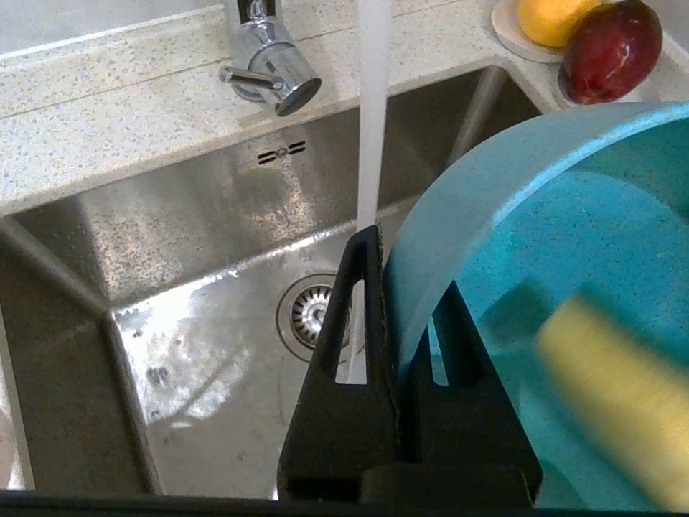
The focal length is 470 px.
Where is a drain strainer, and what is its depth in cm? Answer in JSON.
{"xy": [306, 299], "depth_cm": 57.1}
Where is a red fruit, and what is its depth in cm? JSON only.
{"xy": [615, 42], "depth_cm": 43.3}
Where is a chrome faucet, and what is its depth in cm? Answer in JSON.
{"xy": [277, 83], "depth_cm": 37.7}
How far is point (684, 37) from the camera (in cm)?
48.9
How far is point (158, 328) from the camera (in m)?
0.54
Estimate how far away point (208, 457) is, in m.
0.48
